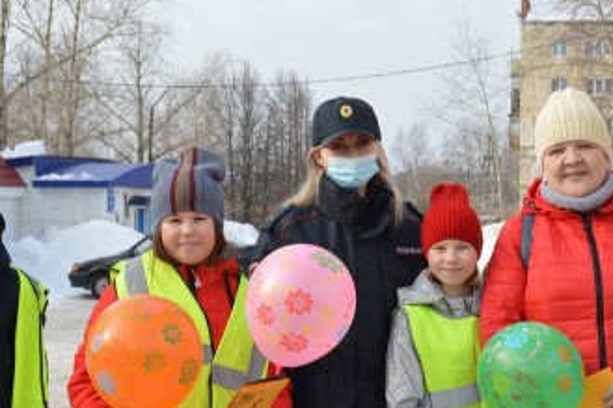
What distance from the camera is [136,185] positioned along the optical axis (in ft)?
108

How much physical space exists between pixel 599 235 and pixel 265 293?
1.04 m

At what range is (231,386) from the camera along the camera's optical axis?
317cm

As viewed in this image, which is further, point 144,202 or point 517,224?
point 144,202

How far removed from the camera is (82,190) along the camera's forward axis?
101 feet

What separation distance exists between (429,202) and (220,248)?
722mm

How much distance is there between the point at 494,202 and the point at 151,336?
46.9m

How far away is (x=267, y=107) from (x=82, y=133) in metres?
11.0

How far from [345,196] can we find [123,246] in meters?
23.7

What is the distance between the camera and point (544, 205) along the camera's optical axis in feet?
10.1

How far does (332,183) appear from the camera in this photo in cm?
341

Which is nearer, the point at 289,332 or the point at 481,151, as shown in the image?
the point at 289,332

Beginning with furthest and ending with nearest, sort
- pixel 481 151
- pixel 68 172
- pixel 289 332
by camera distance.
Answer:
pixel 481 151, pixel 68 172, pixel 289 332

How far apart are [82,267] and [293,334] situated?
19.5 metres

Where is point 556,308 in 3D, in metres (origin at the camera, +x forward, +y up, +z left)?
(2.99, -0.32, -0.76)

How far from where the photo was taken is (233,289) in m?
3.28

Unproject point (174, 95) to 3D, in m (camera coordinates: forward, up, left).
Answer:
(49.99, 5.34, 6.52)

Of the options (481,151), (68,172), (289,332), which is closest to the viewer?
(289,332)

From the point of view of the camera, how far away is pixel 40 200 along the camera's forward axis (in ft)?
103

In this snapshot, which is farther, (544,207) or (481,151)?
(481,151)

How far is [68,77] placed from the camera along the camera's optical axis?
1701 inches

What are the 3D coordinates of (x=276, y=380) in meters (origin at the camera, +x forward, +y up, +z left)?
(3.01, -0.54, 0.09)

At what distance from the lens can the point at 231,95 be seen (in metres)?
53.8
